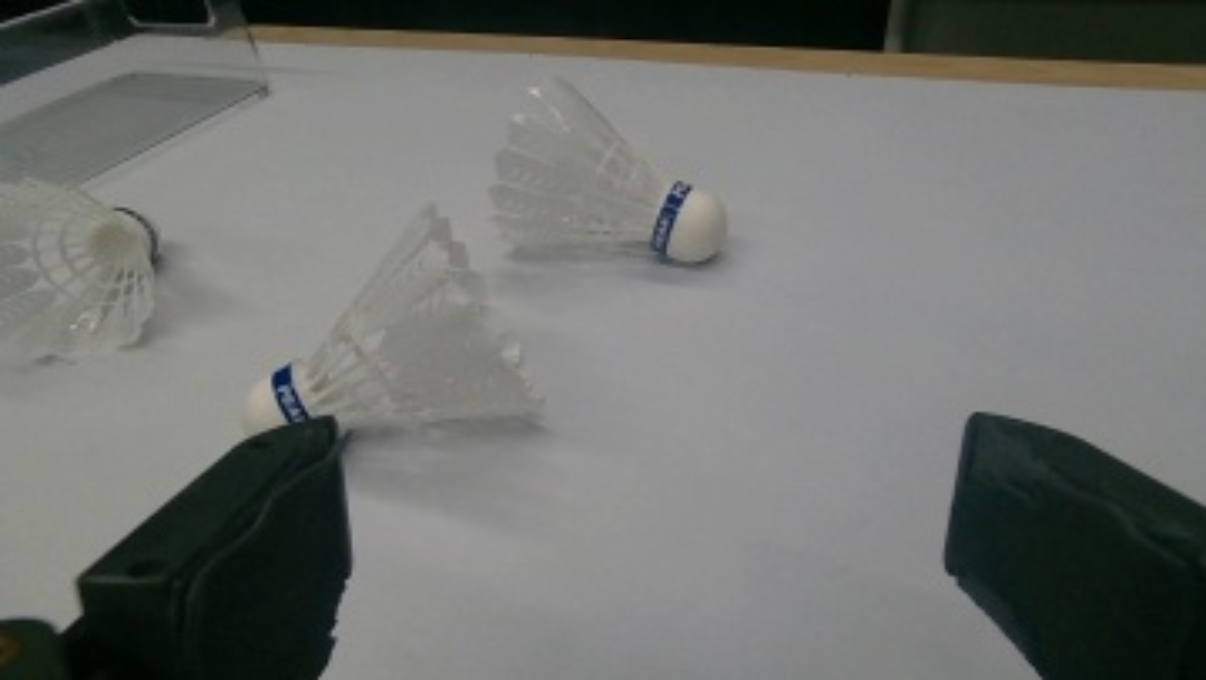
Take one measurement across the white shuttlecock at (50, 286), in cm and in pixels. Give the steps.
Physical size: about 5.9 cm
Edges: (50, 185), (50, 353)
Size in pixels = 353 - 185 = 168 px
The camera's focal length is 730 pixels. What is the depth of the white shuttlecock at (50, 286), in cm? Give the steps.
Depth = focal length * physical size / size in pixels = 730 * 5.9 / 168 = 25.6 cm
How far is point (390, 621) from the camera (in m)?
0.17
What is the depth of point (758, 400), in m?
0.21
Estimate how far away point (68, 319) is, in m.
0.26
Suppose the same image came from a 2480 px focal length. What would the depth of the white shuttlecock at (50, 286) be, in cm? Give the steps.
Depth = focal length * physical size / size in pixels = 2480 * 5.9 / 168 = 87.1 cm
